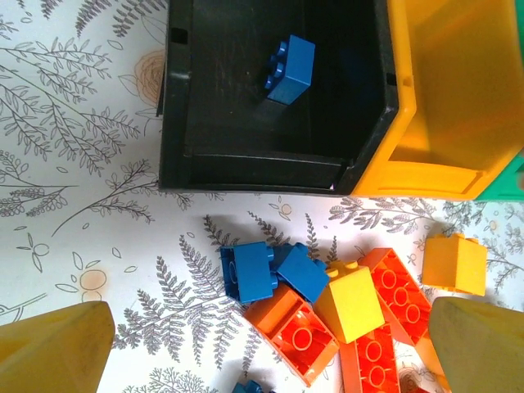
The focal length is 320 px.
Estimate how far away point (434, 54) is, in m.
0.280
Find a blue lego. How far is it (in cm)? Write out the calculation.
Pixel: (288, 81)
Endpoints: (284, 103), (296, 36)
Span in the image = √((296 − 284)² + (103 − 36)²) = 68 px
Actual span ≈ 4.3 cm
Depth = focal length × actual span ÷ span in the image = 320 × 4.3 ÷ 68 = 20.2 cm
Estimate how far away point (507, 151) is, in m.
0.224
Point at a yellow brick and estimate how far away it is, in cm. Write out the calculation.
Pixel: (348, 307)
Endpoints: (333, 262), (356, 338)
Span in the image = √((356 − 333)² + (338 − 262)²) = 79 px
Actual span ≈ 4.9 cm
Depth = focal length × actual span ÷ span in the image = 320 × 4.9 ÷ 79 = 19.8 cm
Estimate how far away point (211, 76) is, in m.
0.214
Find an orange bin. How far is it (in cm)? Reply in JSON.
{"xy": [455, 133], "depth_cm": 26.0}
